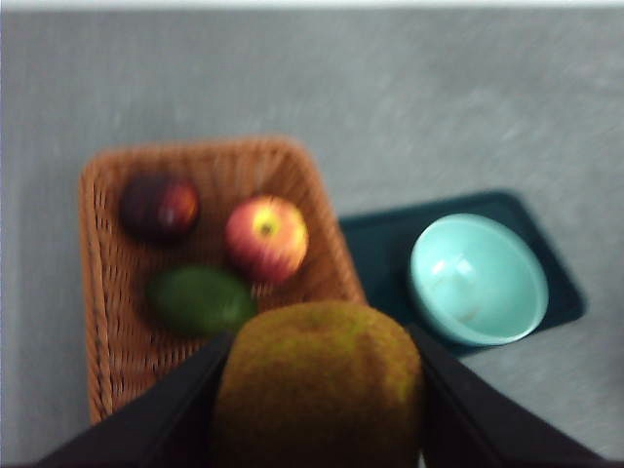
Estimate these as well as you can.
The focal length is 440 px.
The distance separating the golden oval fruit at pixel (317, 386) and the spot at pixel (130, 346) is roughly 11.0 inches.
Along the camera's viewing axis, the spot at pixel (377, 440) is 3.4 inches out.
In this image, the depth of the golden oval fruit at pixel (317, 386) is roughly 3.5 inches.
